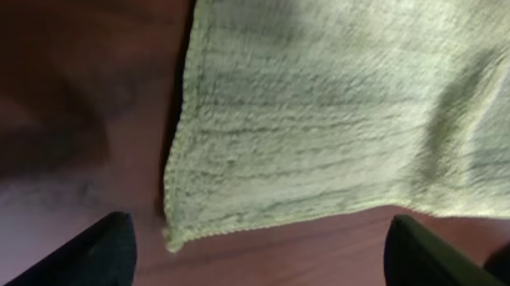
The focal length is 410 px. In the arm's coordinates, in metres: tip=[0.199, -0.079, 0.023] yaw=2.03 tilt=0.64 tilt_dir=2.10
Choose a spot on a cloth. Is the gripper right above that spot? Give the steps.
Cloth: pixel (419, 69)
Spot straight below the gripper: (177, 159)
Gap right in the image ≈ 0.112 m
Gap up in the image ≈ 0.007 m
Image right, in the arm's axes = (cos(yaw), sin(yaw)) = (cos(2.03), sin(2.03)) = (-0.443, 0.896)
Image up, in the arm's axes = (-sin(yaw), cos(yaw)) = (-0.896, -0.443)
Move = gap right * image right + gap up * image up = 0.112 * (-0.443, 0.896) + 0.007 * (-0.896, -0.443) = (-0.056, 0.097) m
New position = tip + move = (0.199, -0.079) + (-0.056, 0.097) = (0.143, 0.018) m
Distance to move = sqrt((-0.056)^2 + 0.097^2) = 0.112 m
Lined up (within 0.02 m)? 0.112 >= 0.02, so no
